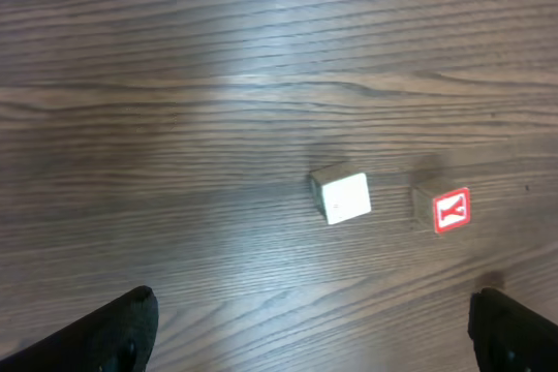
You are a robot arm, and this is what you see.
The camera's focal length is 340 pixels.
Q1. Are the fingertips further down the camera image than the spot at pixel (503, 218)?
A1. Yes.

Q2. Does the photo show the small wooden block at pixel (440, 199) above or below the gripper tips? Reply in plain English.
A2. The small wooden block at pixel (440, 199) appears above the gripper tips in the photo.

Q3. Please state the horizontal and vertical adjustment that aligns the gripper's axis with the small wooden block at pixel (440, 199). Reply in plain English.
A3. Move the gripper 9.4 cm to the right and 4.2 cm down.

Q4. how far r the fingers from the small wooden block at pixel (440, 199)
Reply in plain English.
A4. Approximately 17.5 cm.

